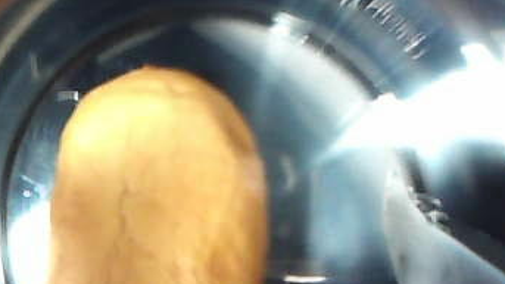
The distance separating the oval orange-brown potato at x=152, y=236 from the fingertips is 1.9 centimetres.
